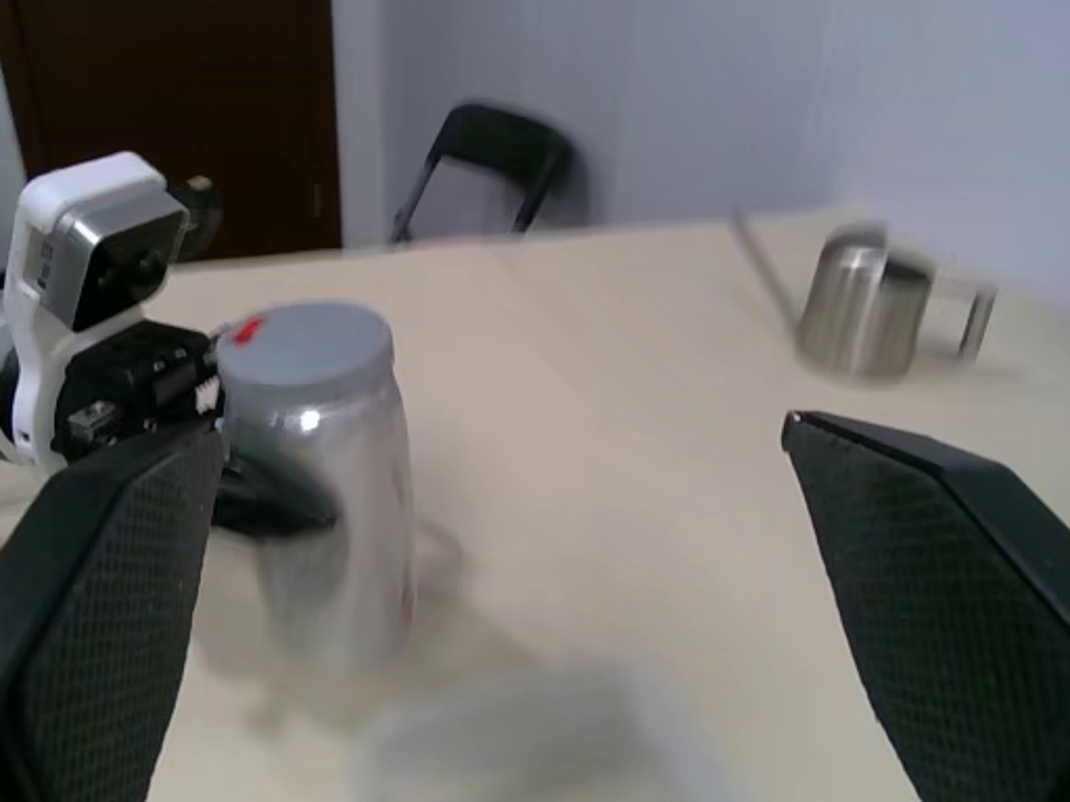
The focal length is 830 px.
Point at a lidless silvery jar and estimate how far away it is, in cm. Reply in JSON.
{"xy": [306, 368], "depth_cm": 26.4}
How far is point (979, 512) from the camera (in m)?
0.069
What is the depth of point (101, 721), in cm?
6.6
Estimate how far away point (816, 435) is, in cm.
9.7
